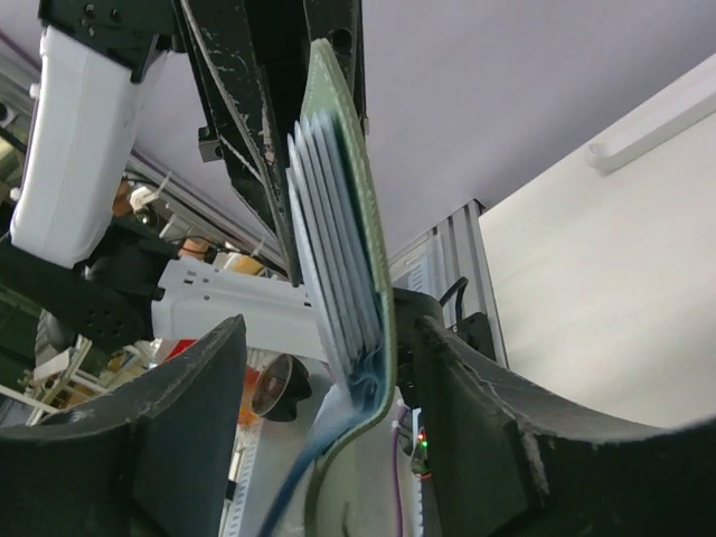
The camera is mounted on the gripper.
How far away does the spot at pixel (526, 260) sit from the point where this was shot?
A) 12 inches
B) 22 inches
B)

How far away from the viewer does the spot at pixel (702, 294) sit?
A) 67 inches
B) 15 inches
C) 32 inches
B)

Does the camera see the spot at pixel (291, 421) from a shorter distance than the spot at pixel (710, 238)?
A) Yes
B) No
B)

Which has the lower depth value, the spot at pixel (398, 480) or the spot at pixel (555, 138)?
A) the spot at pixel (555, 138)
B) the spot at pixel (398, 480)
B)

What's the distance from my viewpoint to the spot at pixel (609, 35)?
A) 22 inches
B) 15 inches
A)

how far is the spot at pixel (291, 421) from the spot at pixel (609, 35) in real life
A) 6 inches
B) 10 inches
C) 26 inches
D) 16 inches
C)

